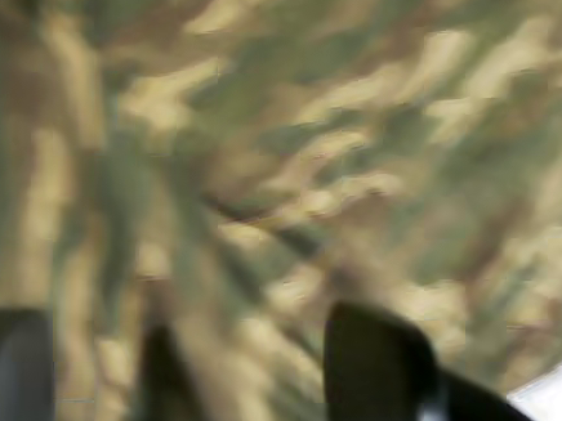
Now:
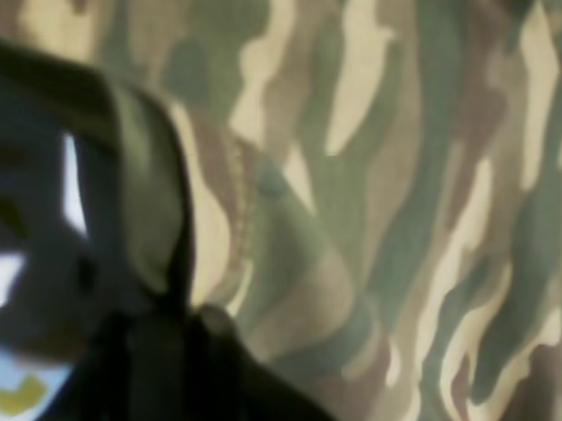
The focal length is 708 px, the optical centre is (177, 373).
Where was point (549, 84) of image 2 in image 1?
[90, 69]
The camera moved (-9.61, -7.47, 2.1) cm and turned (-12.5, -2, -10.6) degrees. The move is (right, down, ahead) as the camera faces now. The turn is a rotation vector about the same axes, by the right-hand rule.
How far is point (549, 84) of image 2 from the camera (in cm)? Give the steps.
Match in image 1: (90, 69)
Lens distortion: small
Corrected for the turn = (90, 69) rotated by (12.5, 2, 10.6) degrees = (185, -145)
Shift in x = 185 - 549 = -364 px
Pixels from centre = 185 - 177 = 8 px
Depth = (focal length · move right - pixels from centre · move ahead) / shift = (708 · (-9.61) - 8 · 2.1) / (-364) = (-6803.88 - 16.8) / (-364) = -6820.68 / (-364) = 18.7 cm
